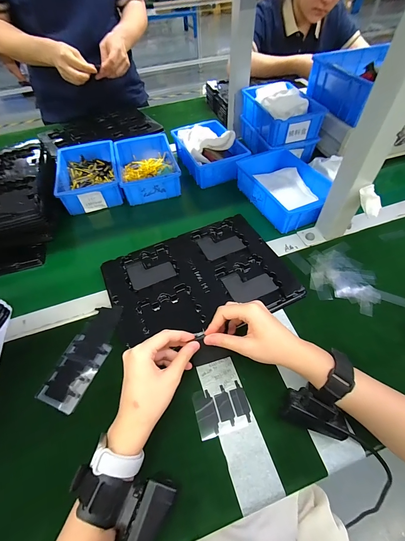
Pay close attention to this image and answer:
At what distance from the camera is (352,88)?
55.0 centimetres

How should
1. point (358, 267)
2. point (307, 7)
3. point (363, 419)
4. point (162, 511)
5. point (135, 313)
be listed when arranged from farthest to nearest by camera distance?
1. point (307, 7)
2. point (358, 267)
3. point (135, 313)
4. point (363, 419)
5. point (162, 511)

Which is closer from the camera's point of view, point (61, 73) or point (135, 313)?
point (135, 313)

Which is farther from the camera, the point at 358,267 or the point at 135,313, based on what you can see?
the point at 358,267

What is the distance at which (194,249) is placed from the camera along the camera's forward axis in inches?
19.00

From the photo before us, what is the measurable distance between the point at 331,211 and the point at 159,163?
1.441 feet

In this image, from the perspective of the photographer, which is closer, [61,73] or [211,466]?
[211,466]

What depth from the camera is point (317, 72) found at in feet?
2.053

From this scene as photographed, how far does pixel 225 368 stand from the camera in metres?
0.370

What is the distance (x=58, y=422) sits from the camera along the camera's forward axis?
1.145 feet

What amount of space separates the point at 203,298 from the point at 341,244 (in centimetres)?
30.6

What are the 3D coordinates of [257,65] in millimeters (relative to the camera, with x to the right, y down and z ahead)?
(190, -702, 879)

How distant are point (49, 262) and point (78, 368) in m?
0.320

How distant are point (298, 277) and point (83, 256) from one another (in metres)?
0.504

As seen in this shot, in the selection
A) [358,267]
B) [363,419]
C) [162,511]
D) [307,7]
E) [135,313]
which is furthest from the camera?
[307,7]

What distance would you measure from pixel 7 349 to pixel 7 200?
295 millimetres

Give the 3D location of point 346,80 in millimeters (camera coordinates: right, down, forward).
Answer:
(313, -414, 558)

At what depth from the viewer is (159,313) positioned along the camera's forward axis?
0.428 metres

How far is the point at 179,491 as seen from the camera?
0.950 ft

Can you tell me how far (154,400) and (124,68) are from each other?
89.8cm

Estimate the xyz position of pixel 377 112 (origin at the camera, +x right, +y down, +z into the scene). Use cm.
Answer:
(22.7, -20.5, 33.4)

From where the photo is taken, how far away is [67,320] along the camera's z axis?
0.427m

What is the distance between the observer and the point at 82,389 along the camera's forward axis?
361mm
